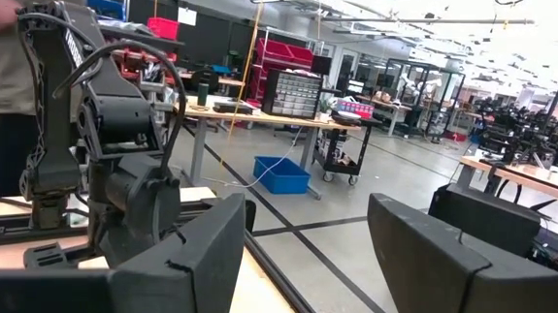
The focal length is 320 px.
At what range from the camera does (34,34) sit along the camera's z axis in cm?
44.3

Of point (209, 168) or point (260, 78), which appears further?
point (260, 78)

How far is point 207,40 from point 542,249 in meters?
4.796

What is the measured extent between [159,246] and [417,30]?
254.13 inches

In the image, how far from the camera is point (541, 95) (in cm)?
499.7

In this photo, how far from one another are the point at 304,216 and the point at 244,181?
785 millimetres

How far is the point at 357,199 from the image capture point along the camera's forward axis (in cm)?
329.6

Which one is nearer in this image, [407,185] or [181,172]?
[181,172]

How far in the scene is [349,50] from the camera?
569.6cm

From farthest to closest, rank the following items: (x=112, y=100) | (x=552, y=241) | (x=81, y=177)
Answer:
(x=552, y=241)
(x=81, y=177)
(x=112, y=100)

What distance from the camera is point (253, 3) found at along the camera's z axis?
17.941ft

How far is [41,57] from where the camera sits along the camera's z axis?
18.15 inches

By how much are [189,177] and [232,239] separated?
10.243 ft

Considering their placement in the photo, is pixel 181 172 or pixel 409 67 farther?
pixel 409 67

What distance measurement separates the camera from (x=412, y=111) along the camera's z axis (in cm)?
584.1

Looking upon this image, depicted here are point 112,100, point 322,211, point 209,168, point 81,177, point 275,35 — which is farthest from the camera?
point 275,35

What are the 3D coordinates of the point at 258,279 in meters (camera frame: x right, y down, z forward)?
(-0.039, 0.236, 0.601)

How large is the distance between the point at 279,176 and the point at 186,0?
11.913 ft

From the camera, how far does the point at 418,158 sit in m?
5.211

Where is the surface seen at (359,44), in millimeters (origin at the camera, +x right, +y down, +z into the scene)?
(1478, -2068, 5706)

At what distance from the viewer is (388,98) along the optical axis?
18.758 ft

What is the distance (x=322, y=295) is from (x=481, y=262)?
6.438ft

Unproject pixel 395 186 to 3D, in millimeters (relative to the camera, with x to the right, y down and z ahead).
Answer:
(1458, 376, 3931)
